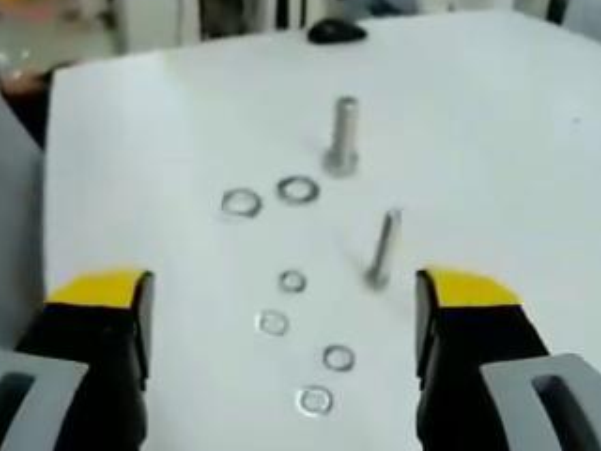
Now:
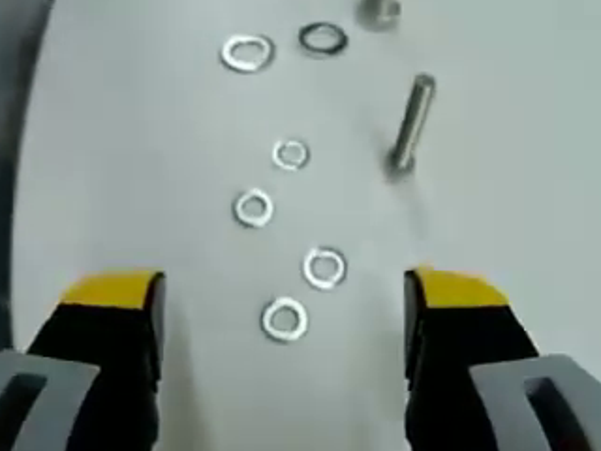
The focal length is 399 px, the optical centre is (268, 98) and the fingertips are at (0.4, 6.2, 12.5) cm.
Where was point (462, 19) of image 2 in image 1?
[412, 157]
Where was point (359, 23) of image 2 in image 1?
[326, 173]
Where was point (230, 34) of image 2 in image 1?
[221, 190]
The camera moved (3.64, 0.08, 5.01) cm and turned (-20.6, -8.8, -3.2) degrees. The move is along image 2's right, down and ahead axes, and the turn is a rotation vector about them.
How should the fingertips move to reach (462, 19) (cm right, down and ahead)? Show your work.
Same point in image 1: (412, 157)
Lens distortion: too large to triangulate
Estimated depth ≈ 27.7 cm
Right of the camera ≈ 15.0 cm
Down from the camera ≈ -6.1 cm
From the fingertips = (right, down, depth) − fingertips = (15.0, -6.1, 27.7) − (0.4, 6.2, 12.5) = (14.6, -12.3, 15.2) cm
Between the fingers? no
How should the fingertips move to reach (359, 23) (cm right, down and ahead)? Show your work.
Same point in image 1: (326, 173)
Lens distortion: small
With the camera's turn undone = (326, 173) rotated by (20.6, 8.8, 3.2) degrees = (390, 33)
Disparity in x = 390 − 359 = 31 px
Pixels from centre = 390 − 268 = 122 px
Depth = (focal length × move right − pixels from centre × move ahead) / disparity = (399 × 3.64 − 122 × 5.01) / 31 = (1452.36 − 611.22) / 31 = 841.14 / 31 = 27.1 cm
Right of the camera ≈ 6.4 cm
Down from the camera ≈ -5.2 cm
From the fingertips = (right, down, depth) − fingertips = (6.4, -5.2, 27.1) − (0.4, 6.2, 12.5) = (6.0, -11.4, 14.6) cm
Between the fingers? no
